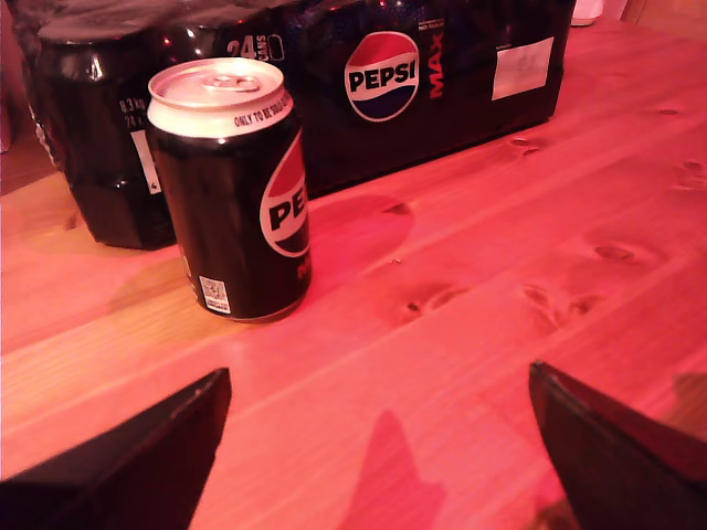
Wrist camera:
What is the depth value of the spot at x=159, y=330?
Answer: ~25.4 centimeters
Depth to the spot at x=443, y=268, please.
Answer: ~29.2 centimeters
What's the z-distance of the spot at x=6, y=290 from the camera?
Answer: ~27.7 centimeters
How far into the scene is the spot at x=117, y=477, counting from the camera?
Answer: ~8.5 centimeters
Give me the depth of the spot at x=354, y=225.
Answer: ~32.6 centimeters
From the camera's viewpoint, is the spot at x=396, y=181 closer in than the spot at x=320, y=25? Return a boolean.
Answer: false
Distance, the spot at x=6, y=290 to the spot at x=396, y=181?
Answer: ~25.2 centimeters
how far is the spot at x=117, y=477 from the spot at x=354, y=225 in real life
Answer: ~25.2 centimeters
